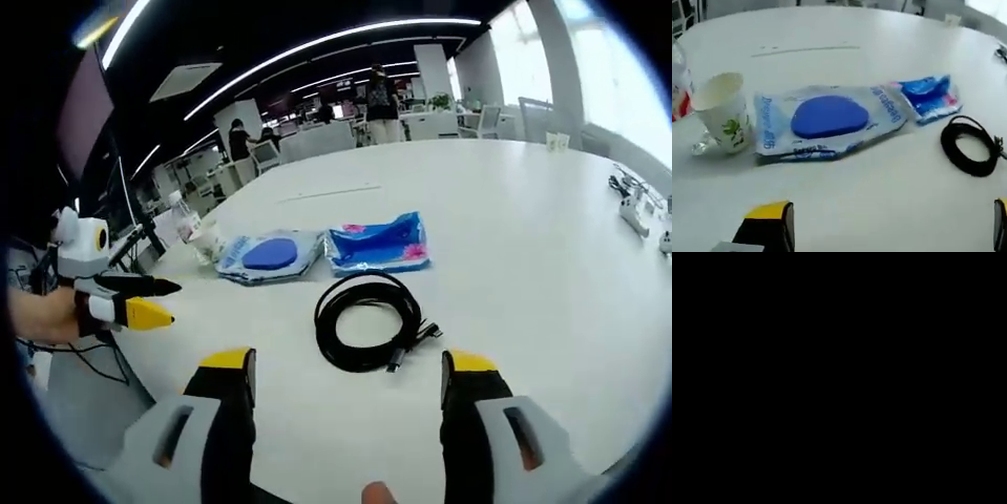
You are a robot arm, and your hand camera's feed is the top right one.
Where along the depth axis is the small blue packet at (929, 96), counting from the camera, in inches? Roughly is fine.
13
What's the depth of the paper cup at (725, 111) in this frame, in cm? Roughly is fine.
18
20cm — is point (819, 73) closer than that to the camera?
No.
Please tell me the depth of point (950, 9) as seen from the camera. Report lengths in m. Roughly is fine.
1.09
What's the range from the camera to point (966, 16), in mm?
1912
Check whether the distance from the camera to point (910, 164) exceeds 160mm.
Yes.
